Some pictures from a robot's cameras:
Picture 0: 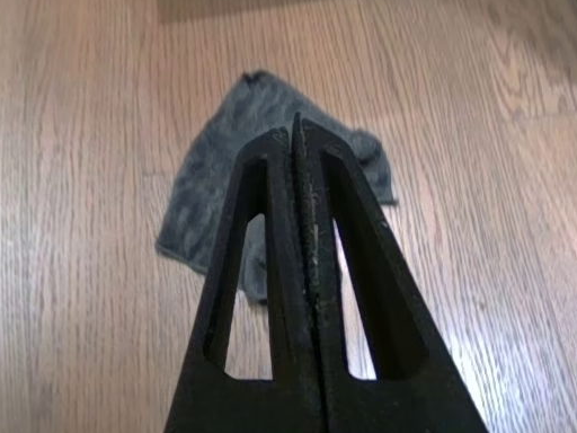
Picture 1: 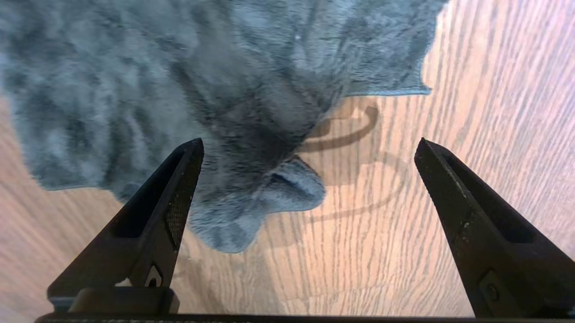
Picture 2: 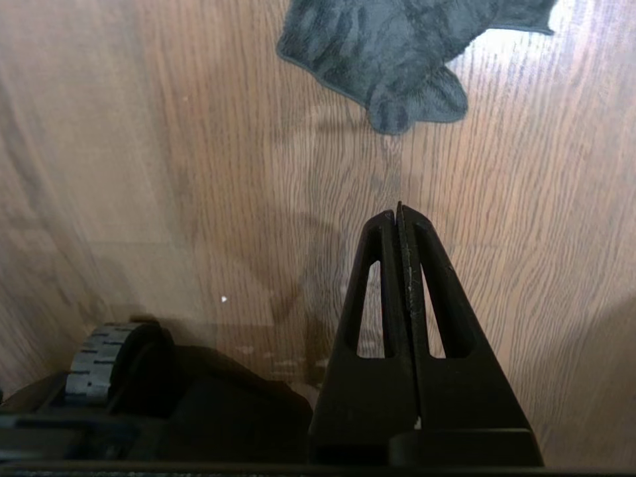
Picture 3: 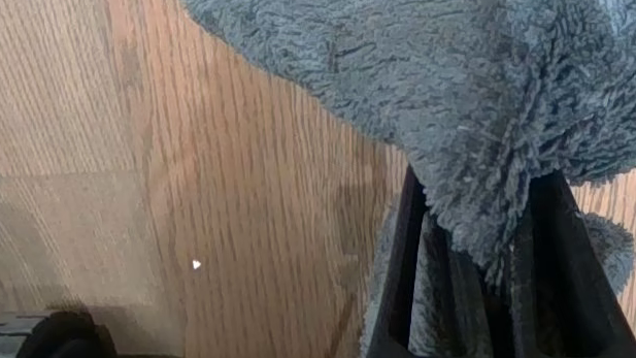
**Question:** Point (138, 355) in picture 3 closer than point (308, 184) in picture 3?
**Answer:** no

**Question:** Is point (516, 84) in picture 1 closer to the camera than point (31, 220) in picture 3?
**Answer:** yes

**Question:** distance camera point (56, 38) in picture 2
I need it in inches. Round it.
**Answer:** 17 inches

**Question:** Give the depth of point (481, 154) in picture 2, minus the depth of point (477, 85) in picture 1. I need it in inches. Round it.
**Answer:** 10 inches

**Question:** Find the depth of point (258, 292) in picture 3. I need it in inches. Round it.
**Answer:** 22 inches

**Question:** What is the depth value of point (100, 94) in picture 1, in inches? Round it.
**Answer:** 6 inches

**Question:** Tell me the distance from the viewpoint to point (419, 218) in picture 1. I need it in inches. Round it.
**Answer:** 10 inches

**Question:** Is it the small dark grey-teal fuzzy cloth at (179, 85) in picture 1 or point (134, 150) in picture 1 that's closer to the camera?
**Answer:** the small dark grey-teal fuzzy cloth at (179, 85) in picture 1

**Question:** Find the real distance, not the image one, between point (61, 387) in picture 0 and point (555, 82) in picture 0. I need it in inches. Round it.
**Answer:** 23 inches

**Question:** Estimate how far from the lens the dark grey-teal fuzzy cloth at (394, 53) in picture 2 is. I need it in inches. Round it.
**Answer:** 14 inches

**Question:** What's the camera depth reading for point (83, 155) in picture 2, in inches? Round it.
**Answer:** 19 inches

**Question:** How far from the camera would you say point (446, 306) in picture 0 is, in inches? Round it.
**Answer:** 28 inches

